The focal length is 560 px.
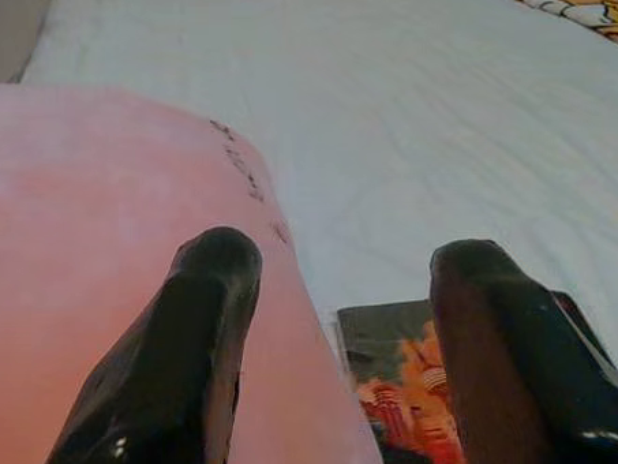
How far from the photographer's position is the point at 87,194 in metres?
0.187

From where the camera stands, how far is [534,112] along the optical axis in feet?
1.928

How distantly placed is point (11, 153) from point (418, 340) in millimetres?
221

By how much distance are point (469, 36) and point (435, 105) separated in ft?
0.817

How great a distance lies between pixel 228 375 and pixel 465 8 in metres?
0.897

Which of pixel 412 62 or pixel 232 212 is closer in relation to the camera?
pixel 232 212

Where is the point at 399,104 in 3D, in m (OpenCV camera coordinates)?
(0.094, -0.134, 0.580)

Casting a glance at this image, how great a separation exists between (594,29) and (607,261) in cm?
56.8

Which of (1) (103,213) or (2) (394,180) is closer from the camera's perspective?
(1) (103,213)

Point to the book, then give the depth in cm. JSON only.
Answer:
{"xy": [415, 388], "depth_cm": 28.7}

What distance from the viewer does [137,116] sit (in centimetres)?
25.3

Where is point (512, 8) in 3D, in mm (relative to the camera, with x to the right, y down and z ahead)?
(323, -354, 869)

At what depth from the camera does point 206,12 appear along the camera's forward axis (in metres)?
0.767

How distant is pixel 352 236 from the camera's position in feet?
1.291

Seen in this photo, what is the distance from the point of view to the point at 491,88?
0.629 metres

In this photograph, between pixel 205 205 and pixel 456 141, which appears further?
pixel 456 141

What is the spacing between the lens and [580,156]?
0.519 meters

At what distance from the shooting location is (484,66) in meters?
0.683
